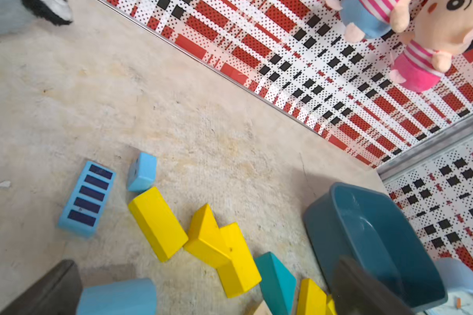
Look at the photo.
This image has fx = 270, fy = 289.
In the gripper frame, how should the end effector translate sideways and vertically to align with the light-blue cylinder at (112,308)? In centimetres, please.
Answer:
6.3 to the left, 9.9 down
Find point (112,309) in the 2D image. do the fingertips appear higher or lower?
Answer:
higher
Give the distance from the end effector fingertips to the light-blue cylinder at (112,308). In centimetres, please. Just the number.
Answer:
12.5
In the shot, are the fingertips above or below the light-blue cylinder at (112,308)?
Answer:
above
